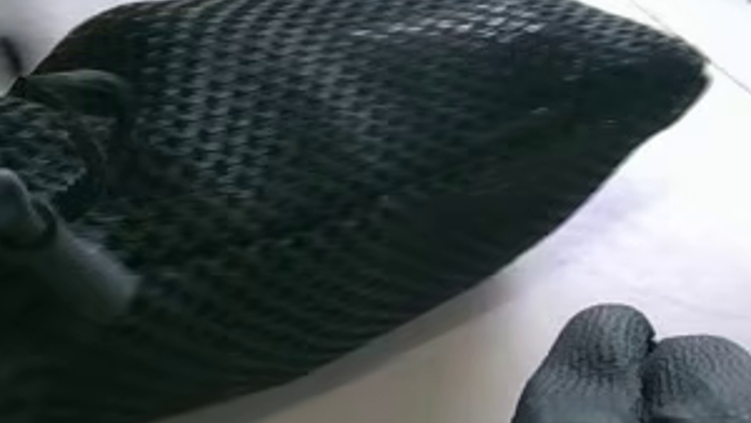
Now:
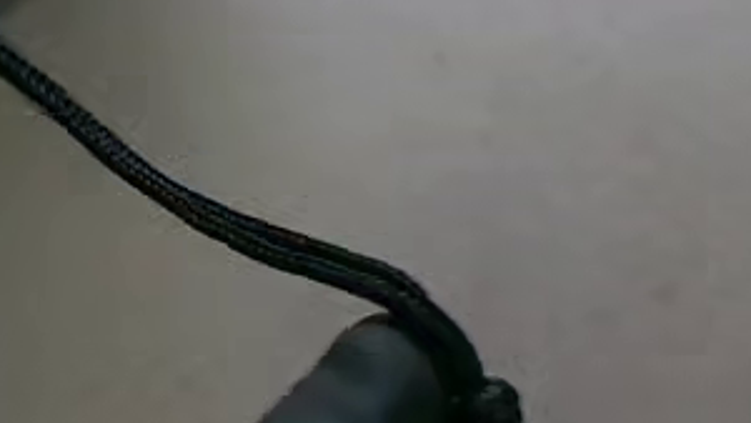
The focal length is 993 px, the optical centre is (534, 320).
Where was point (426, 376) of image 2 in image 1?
on the gripper
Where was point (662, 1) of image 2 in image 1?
out of view
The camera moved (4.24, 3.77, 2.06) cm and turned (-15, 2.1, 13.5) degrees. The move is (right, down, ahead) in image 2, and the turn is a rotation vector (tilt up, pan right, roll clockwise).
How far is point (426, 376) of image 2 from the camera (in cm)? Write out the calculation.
Match in image 1: it moves with the camera, so can't triangulate
Estimated depth ≈ 9.8 cm
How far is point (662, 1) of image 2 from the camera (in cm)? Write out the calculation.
Match in image 1: out of view, so can't triangulate
Estimated depth ≈ 16.6 cm
